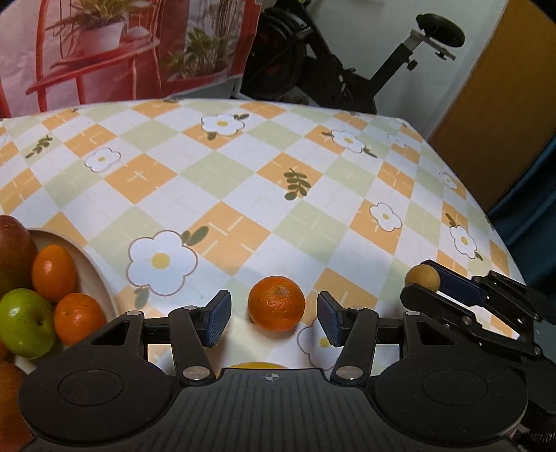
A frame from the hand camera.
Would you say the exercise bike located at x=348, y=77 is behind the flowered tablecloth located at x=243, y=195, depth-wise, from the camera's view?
Yep

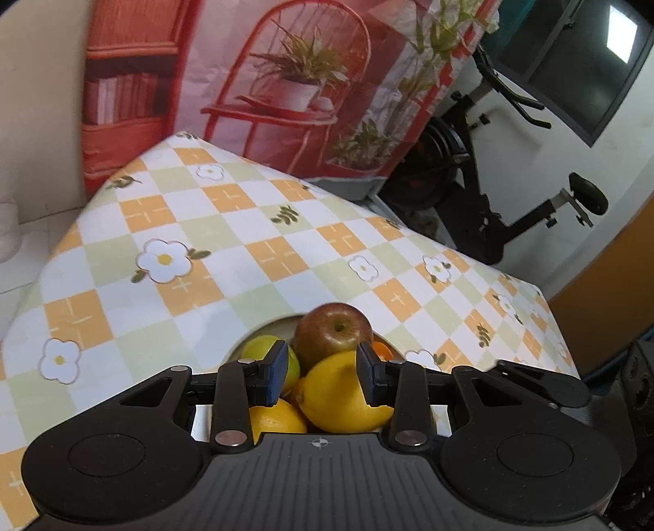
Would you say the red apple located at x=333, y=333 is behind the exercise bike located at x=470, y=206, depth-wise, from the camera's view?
Nope

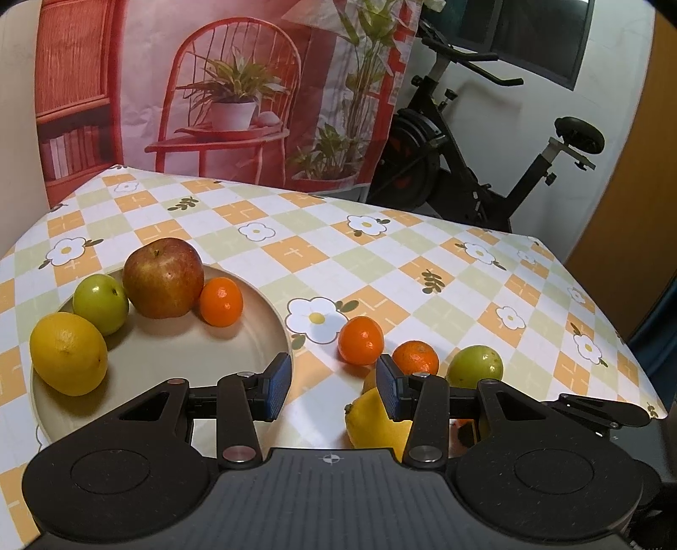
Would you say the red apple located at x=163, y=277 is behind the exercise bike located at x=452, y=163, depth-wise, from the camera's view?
Nope

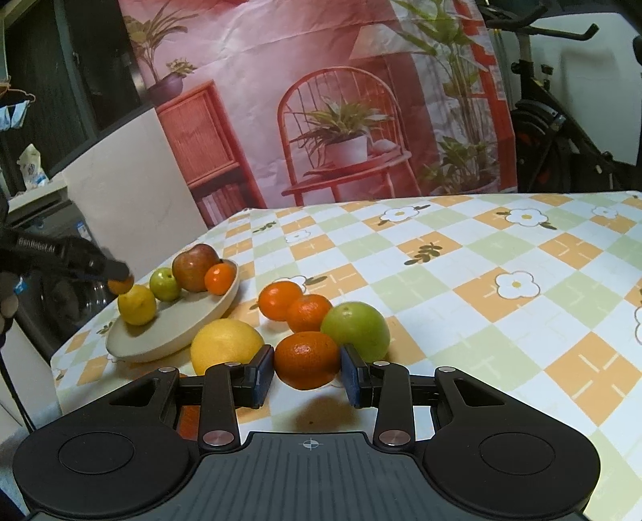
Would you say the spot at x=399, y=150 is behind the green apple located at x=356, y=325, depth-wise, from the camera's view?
Yep

